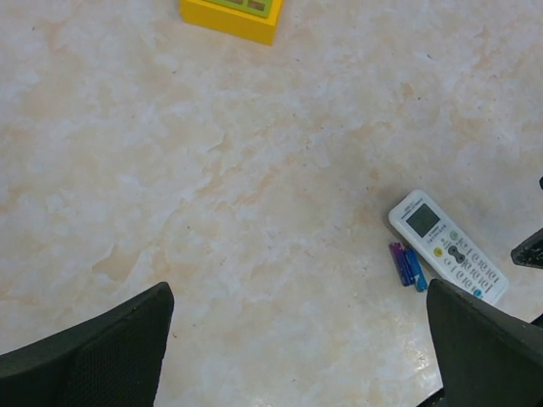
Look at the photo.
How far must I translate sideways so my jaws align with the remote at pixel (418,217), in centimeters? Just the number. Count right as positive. 11.1
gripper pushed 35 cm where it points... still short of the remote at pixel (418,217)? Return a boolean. False
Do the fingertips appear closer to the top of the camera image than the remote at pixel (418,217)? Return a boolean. False
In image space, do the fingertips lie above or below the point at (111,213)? Below
